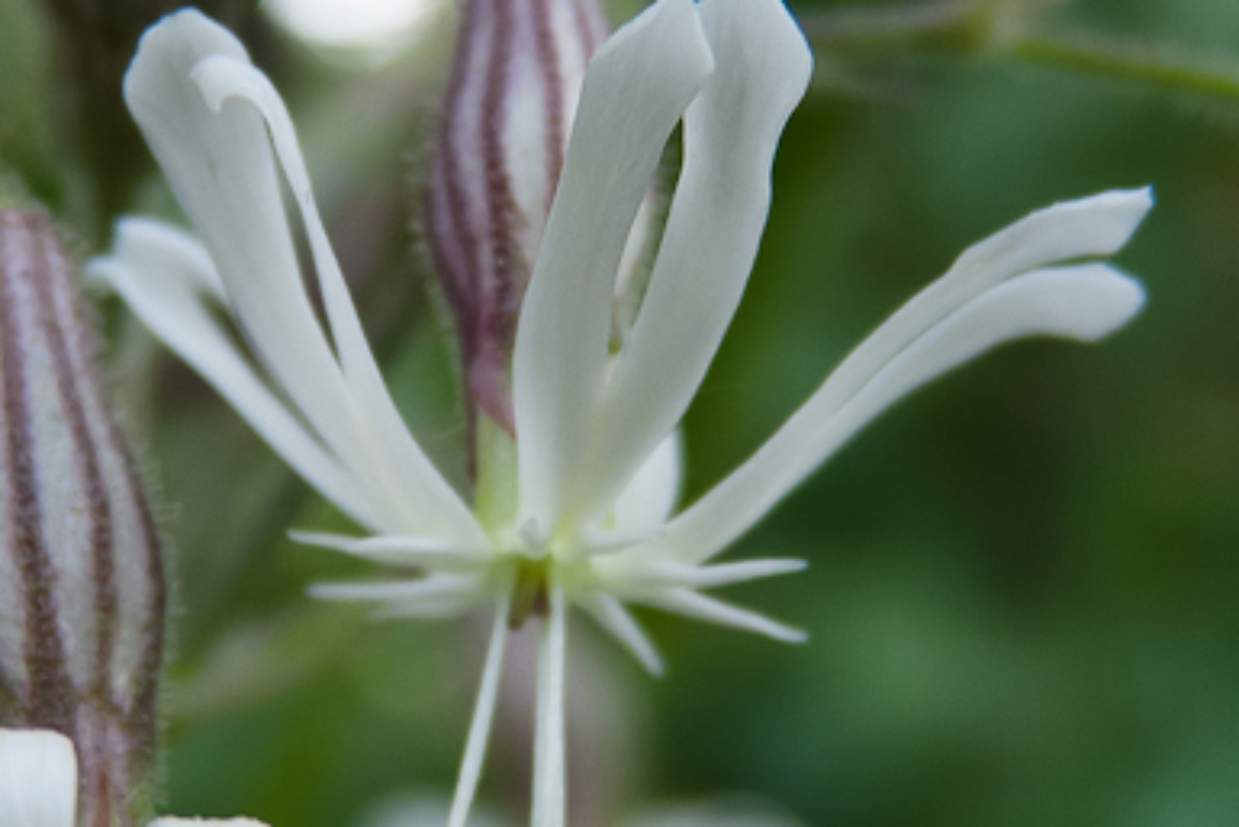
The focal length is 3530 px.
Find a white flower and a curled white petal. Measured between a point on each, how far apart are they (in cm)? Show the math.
White flower: pixel (568, 352), depth ≈ 6.2 cm
Curled white petal: pixel (262, 262), depth ≈ 6.0 cm
Gap across the image ≈ 0.6 cm
Depth gap = 6.2 − 6.0 = 0.2 cm
Total distance = √(gap across the image² + depth gap²) = √(0.6² + 0.2²) = 0.6 cm
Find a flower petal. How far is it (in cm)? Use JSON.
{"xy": [596, 246], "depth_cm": 6.1}
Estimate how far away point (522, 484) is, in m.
0.064
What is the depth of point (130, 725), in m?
0.062
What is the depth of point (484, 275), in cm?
6.6
